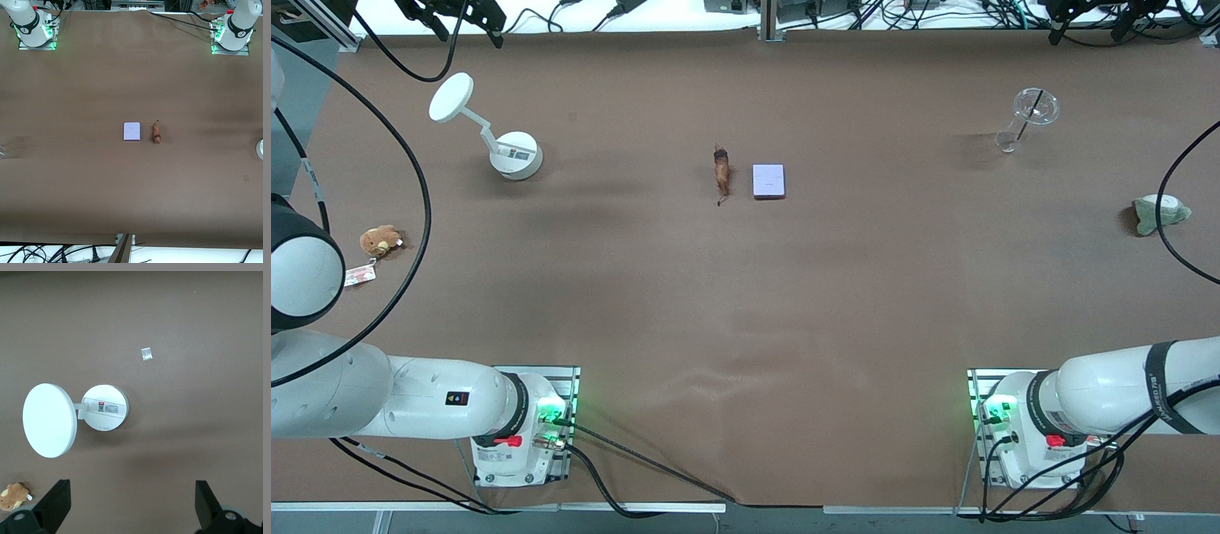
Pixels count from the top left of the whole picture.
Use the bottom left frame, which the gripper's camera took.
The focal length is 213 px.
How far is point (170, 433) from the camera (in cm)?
56.3
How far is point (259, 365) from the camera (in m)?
0.531
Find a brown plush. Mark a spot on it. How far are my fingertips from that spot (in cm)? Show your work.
Where the fingertips would meet: at (133, 485), depth: about 16.4 cm
Brown plush: at (12, 497), depth: about 57.8 cm
Forward = object depth - fingertip depth = 57.8 - 16.4 = 41.4 cm
Right of the fingertips: about -35.9 cm
Down from the fingertips: about 19.1 cm
Total distance = sqrt(forward^2 + right^2 + down^2) = sqrt(41.4^2 + (-35.9)^2 + 19.1^2) = 58.0 cm
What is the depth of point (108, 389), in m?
0.530
